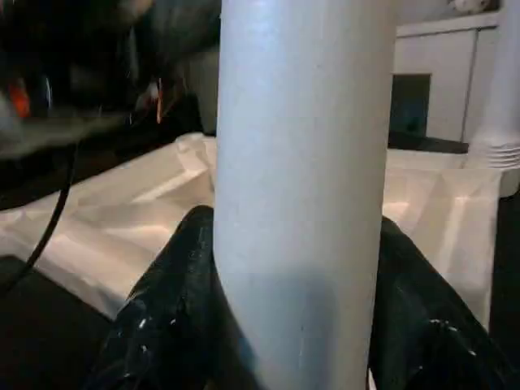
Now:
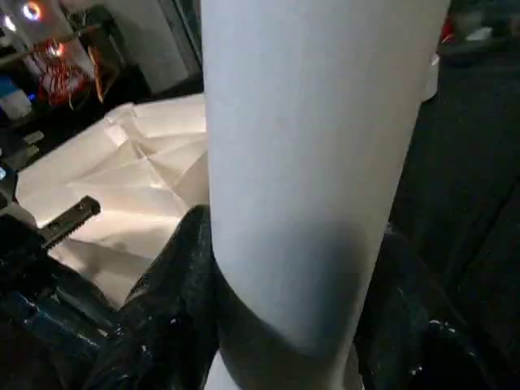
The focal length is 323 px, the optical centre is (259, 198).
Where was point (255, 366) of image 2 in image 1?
out of view
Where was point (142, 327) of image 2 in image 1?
on the gripper
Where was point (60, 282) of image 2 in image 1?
hidden
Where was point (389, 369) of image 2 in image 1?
on the gripper
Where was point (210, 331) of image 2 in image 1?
on the gripper
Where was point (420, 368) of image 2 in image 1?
on the gripper
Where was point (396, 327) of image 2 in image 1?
on the gripper
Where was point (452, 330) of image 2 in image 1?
on the gripper
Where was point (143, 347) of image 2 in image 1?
on the gripper
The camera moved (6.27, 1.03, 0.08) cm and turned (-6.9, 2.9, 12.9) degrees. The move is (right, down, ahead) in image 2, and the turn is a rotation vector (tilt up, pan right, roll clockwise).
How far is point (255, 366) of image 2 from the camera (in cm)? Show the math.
Same point in image 1: out of view, so can't triangulate
Depth ≈ 7.3 cm
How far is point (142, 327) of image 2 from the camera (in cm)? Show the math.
Same point in image 1: it moves with the camera, so can't triangulate
Depth ≈ 5.4 cm
